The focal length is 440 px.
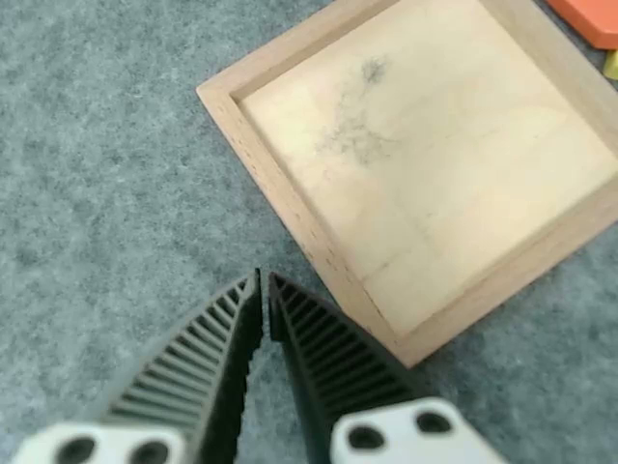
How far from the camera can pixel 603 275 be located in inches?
5.43

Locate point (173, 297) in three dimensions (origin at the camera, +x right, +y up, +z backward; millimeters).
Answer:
(-40, -22, -139)

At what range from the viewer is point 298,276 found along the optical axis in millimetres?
140

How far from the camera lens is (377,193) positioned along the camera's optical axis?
142 millimetres

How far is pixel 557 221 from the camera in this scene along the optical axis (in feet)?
0.455

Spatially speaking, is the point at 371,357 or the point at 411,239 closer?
the point at 371,357

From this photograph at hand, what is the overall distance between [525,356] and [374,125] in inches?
3.39

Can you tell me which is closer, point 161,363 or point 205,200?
point 161,363

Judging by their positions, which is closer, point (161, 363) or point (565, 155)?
point (161, 363)

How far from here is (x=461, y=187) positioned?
0.466 ft

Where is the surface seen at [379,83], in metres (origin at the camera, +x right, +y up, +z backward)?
(0.027, 0.048, -0.147)

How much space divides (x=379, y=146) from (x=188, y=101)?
0.214 feet

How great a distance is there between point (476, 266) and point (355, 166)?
0.162ft

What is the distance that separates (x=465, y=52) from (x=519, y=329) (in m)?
0.091

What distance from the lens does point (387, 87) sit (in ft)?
0.482

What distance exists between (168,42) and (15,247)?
8.4 cm

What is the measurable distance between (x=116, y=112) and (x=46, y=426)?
0.101m

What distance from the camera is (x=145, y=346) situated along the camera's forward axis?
0.451 ft

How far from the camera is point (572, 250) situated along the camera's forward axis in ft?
0.450

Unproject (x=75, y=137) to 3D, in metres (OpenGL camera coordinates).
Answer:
(-0.074, 0.029, -0.146)

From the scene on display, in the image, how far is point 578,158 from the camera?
142mm
